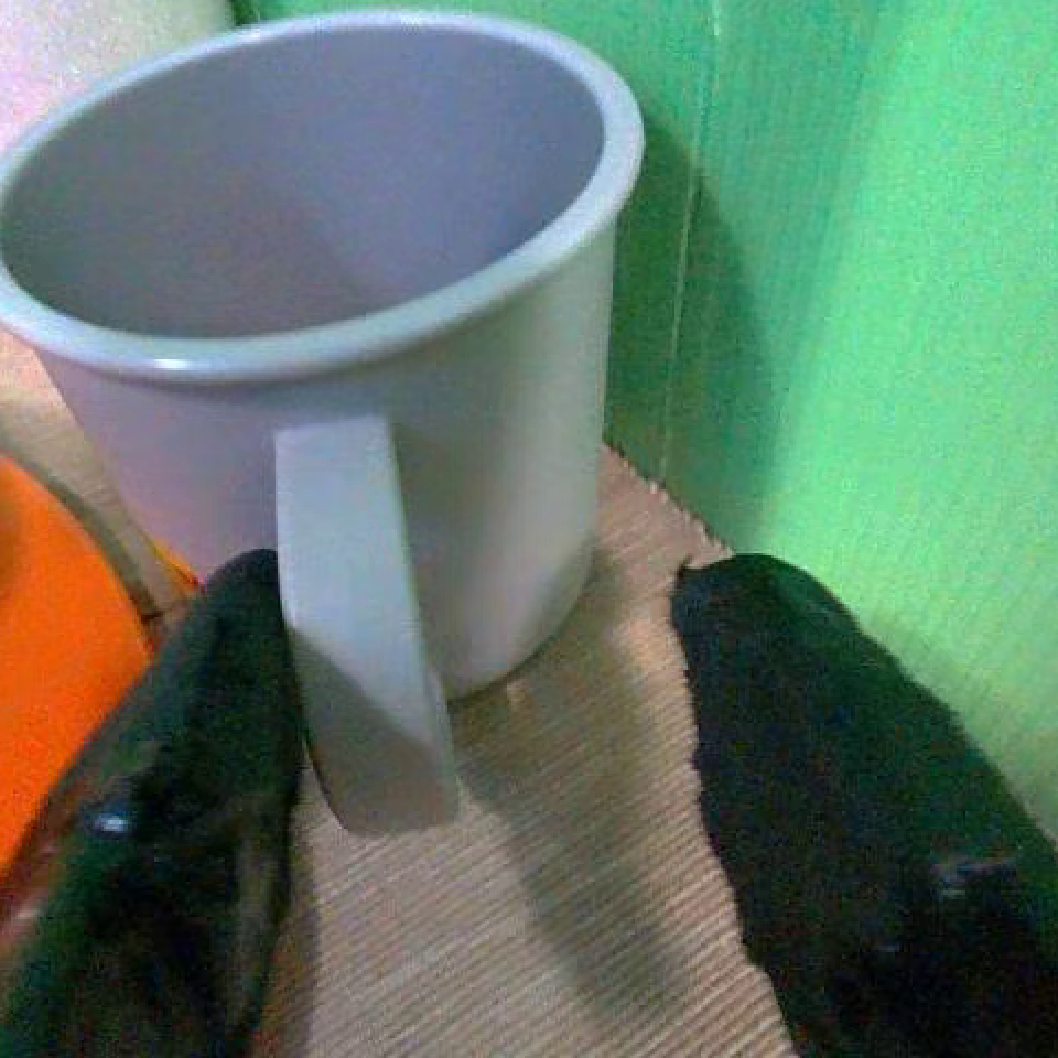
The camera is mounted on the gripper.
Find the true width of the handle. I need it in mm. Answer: Approximately 12 mm.
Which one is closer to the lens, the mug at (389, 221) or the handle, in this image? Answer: The handle.
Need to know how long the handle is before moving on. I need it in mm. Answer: Approximately 41 mm.
